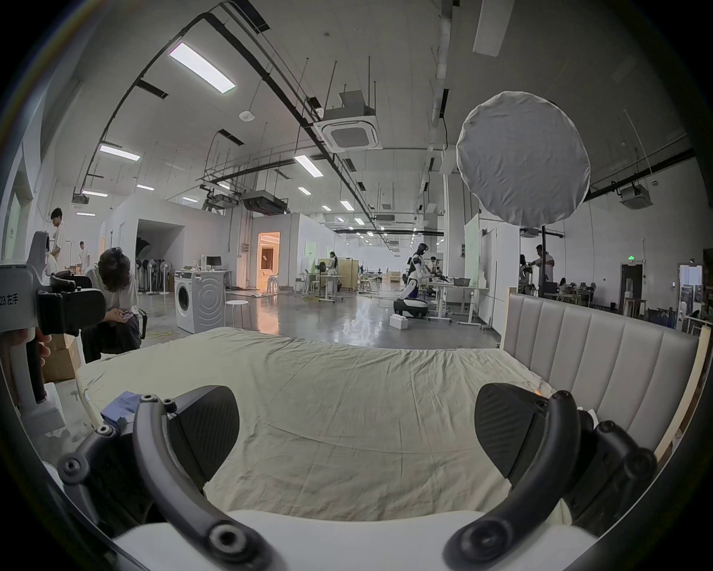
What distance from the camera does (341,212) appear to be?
800.3cm

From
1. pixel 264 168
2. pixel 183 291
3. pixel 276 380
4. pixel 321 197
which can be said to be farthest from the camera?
pixel 321 197

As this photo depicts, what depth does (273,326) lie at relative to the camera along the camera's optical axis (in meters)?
3.36

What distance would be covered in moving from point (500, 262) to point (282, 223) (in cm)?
719.0

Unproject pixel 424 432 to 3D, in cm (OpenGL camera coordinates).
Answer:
(19.0, -41.4, -48.1)

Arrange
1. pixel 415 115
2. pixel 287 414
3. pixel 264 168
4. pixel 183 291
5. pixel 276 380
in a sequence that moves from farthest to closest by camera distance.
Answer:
pixel 264 168
pixel 415 115
pixel 183 291
pixel 276 380
pixel 287 414

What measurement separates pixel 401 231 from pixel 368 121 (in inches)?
200.43

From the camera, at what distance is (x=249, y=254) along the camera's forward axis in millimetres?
7658

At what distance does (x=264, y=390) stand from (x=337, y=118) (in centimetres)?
363.2

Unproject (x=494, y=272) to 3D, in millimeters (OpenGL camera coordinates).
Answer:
(2420, 234, -3195)

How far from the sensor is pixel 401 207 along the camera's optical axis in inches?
303.21

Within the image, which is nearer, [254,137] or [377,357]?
[377,357]

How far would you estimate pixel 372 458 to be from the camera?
395 mm

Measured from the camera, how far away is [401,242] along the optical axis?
749.6 centimetres

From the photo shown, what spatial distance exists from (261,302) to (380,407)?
5491 millimetres

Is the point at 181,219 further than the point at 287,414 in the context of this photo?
Yes

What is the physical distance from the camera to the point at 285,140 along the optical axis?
213.23 inches

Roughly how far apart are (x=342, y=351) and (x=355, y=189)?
7.59m

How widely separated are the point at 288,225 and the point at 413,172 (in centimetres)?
516.7

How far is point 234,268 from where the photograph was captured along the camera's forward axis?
23.240 ft

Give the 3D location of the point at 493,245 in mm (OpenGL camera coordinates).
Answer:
(2468, 729, -3241)

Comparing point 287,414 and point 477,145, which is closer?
point 287,414

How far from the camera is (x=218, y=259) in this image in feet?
22.57
